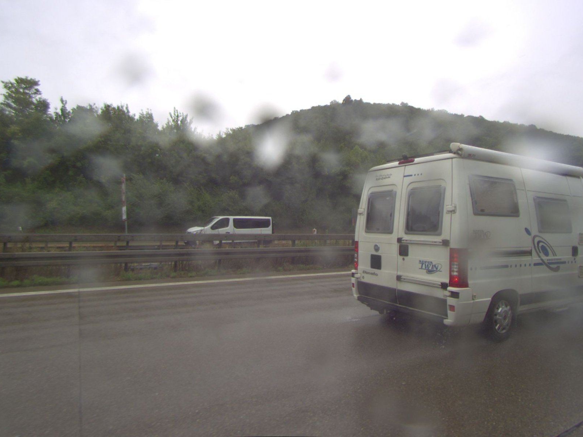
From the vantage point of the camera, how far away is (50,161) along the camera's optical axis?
105 ft

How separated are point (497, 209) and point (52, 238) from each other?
10.3 m

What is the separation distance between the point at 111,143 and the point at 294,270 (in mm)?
34087

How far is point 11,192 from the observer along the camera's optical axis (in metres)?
27.1

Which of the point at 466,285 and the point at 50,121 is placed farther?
the point at 50,121

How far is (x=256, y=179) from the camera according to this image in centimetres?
4042

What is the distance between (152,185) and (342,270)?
32289mm

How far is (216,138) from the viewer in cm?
4095

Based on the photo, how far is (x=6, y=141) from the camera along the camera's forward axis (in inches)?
1152

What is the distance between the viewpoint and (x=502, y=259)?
485cm

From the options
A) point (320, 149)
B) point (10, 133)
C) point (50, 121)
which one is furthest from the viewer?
point (320, 149)

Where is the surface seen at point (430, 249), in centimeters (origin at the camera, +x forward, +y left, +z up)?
(387, -147, -32)

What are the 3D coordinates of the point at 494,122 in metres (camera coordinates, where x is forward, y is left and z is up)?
(4.94, -2.73, 1.25)

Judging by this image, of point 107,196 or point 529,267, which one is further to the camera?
point 107,196

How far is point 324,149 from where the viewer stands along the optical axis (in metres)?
45.0

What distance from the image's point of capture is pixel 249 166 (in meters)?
39.1

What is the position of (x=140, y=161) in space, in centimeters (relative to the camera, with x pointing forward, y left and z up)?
(3519, 1506, 547)

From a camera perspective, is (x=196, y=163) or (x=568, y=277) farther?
(x=196, y=163)

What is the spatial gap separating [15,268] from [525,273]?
10.0 metres

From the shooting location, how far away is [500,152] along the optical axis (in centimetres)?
498

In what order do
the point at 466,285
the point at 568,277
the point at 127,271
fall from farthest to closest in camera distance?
the point at 127,271
the point at 568,277
the point at 466,285

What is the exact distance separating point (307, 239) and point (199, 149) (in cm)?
3413

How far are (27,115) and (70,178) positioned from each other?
19.2 ft
